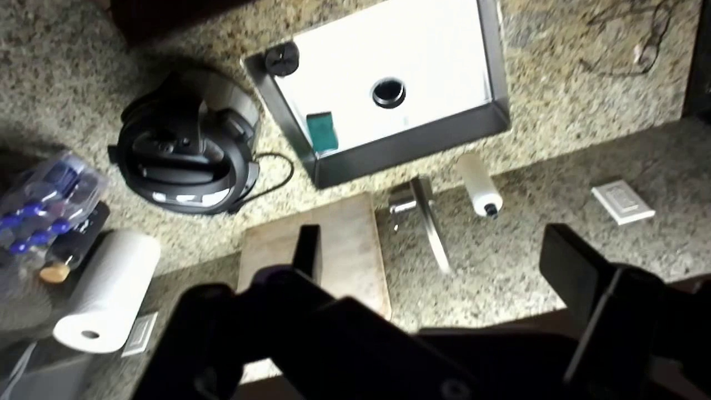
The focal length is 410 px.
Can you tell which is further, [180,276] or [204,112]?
[180,276]

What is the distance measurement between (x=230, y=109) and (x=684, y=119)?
1087mm

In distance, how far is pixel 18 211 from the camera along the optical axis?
85.3 cm

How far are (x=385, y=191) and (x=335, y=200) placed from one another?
0.461 feet

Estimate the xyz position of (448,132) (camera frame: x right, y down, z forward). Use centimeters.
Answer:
(24.4, -18.5, 110.0)

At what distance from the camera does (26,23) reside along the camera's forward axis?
0.776 m

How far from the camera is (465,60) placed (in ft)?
3.444

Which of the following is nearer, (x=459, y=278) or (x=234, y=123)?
(x=234, y=123)

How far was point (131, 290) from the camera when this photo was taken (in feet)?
3.475

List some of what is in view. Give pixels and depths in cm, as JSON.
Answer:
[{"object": "faucet", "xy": [430, 228], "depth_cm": 75.8}, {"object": "sink", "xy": [405, 134], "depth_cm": 116.1}, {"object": "soap bottle", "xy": [480, 186], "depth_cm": 97.2}, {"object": "paper towel roll", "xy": [109, 294], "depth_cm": 100.4}, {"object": "black cooker", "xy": [186, 150], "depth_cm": 68.8}]

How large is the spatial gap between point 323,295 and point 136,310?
1.160 m

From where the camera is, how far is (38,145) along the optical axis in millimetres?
950

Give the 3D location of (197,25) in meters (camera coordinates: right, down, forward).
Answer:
(-0.316, -0.344, 0.800)

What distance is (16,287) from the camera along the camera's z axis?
1.089 meters

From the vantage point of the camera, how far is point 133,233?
114.2 cm

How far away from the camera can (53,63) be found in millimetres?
828

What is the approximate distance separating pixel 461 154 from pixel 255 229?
0.608 metres

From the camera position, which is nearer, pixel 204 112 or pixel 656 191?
pixel 204 112
